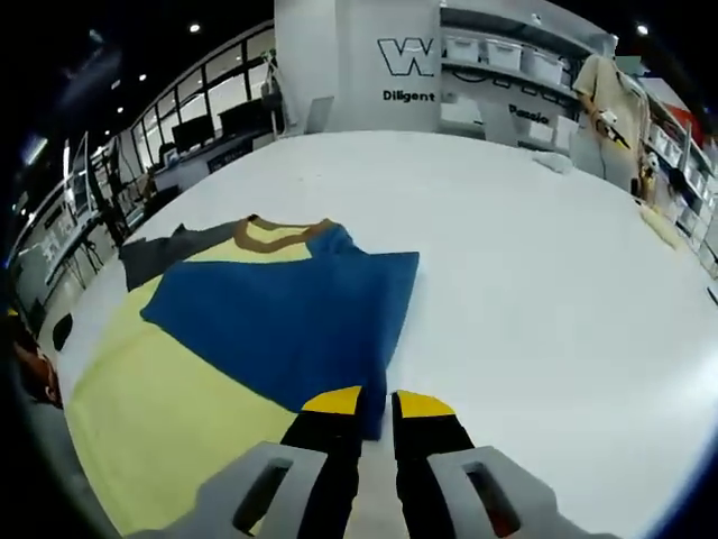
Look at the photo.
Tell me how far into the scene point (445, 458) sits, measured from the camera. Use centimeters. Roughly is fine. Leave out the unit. 5
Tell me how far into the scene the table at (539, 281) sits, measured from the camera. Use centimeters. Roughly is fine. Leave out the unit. 19
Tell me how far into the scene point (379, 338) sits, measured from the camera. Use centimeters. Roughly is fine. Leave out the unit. 14
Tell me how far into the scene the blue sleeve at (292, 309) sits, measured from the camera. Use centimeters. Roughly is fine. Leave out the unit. 17
